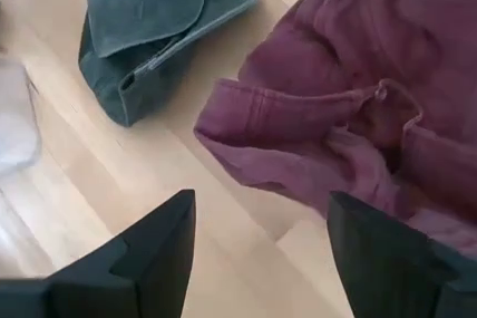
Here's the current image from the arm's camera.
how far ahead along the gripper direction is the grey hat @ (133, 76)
10.3 in.
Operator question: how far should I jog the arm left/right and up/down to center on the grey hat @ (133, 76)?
Shift 4.1 in to the left and 0.1 in up.
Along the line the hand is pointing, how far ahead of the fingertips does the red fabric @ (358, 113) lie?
Something like 4.9 in.
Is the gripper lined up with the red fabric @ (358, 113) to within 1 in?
Nope
